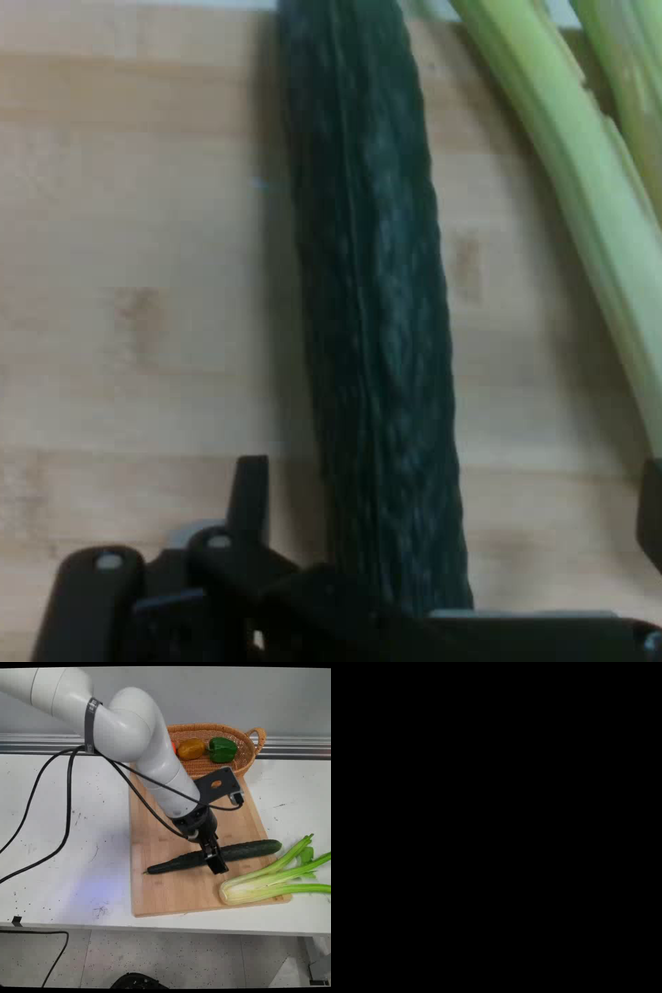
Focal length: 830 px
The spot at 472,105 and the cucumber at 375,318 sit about 0.091 meters from each other.
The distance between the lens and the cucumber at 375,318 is 0.209 meters.
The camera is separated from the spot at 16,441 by 0.229 meters.
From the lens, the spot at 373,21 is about 0.229 meters away.
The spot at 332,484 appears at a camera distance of 0.212 meters.
